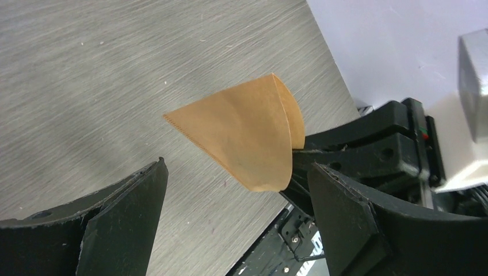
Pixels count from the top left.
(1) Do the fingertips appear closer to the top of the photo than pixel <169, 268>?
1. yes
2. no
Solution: 1
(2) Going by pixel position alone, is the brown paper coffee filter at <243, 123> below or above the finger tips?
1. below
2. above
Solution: 2
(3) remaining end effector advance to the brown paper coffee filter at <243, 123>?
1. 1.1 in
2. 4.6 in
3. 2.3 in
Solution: 1
